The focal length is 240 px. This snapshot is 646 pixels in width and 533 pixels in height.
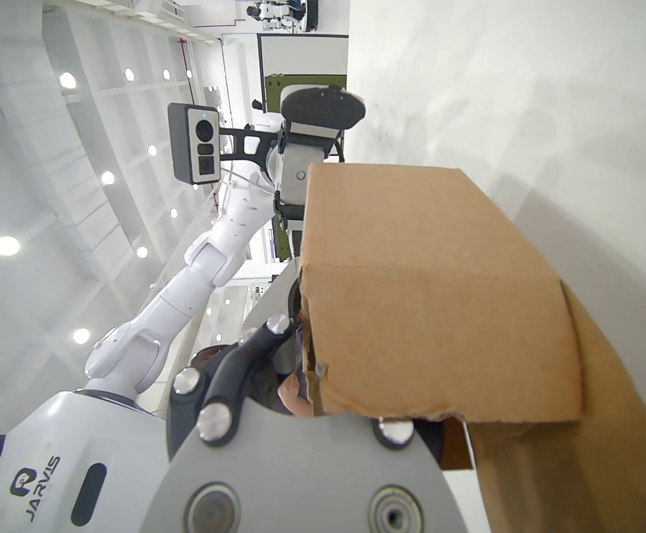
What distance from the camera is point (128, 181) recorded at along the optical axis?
4.396 metres

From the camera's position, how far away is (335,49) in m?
1.119

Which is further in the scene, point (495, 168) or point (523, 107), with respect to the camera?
point (495, 168)

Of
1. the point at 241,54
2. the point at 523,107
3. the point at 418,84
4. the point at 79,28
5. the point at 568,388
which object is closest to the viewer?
the point at 568,388

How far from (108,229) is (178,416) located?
18.708ft

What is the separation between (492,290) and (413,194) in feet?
0.167

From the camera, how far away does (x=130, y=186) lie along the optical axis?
442.9 cm

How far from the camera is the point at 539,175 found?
104 mm

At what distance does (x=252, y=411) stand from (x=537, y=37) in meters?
0.186

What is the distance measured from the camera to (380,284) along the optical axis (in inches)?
2.66

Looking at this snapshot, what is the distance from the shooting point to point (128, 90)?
4243 mm

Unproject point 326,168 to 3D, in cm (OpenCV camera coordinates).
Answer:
(0.5, -4.4, 11.7)

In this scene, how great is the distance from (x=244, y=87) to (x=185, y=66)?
174.2cm

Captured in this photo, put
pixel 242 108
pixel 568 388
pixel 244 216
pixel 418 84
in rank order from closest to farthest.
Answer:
pixel 568 388 < pixel 418 84 < pixel 244 216 < pixel 242 108

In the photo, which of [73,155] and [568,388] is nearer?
[568,388]

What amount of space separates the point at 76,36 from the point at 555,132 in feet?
19.731

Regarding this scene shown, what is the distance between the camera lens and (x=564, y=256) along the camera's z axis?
9.5 cm

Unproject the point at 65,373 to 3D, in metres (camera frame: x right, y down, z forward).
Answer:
(-3.812, 1.765, 3.353)

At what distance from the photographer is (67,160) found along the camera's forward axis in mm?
3535

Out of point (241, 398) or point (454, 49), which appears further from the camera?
point (454, 49)

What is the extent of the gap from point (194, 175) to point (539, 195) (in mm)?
243

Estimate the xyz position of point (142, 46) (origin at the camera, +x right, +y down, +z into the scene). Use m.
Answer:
(-3.522, -4.318, 4.448)

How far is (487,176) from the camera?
0.137 metres
